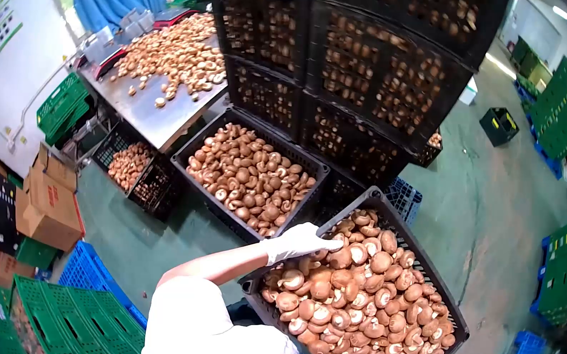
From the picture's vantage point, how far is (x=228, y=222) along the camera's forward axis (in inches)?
50.11

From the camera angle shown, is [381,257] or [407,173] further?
[407,173]

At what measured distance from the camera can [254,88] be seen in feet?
2.58

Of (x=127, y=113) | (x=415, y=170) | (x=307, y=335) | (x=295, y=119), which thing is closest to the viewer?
(x=307, y=335)

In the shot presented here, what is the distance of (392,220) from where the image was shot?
0.46 meters

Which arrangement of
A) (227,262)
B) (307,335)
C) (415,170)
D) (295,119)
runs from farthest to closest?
(415,170)
(295,119)
(307,335)
(227,262)

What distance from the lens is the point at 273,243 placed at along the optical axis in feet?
1.27

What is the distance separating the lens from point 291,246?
1.269 feet

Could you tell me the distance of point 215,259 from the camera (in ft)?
1.16

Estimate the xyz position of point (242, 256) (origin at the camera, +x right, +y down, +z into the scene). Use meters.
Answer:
(-0.070, 0.138, 0.359)

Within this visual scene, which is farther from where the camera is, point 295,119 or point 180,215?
point 180,215

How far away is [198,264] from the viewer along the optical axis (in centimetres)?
34.3

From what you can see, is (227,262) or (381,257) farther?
(381,257)

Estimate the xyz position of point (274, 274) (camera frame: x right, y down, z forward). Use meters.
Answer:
(-0.020, 0.225, 0.472)

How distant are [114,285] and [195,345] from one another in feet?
5.35

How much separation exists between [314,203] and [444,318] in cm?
81.5

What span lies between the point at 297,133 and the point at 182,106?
531mm

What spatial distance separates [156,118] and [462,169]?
227.8cm

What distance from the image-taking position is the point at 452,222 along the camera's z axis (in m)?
1.32

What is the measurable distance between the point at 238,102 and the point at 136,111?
54.7 centimetres

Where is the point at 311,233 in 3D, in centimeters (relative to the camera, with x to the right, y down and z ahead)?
(5.6, 11.3, 42.8)

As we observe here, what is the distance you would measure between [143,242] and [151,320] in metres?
1.50

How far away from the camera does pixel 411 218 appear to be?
127.5cm
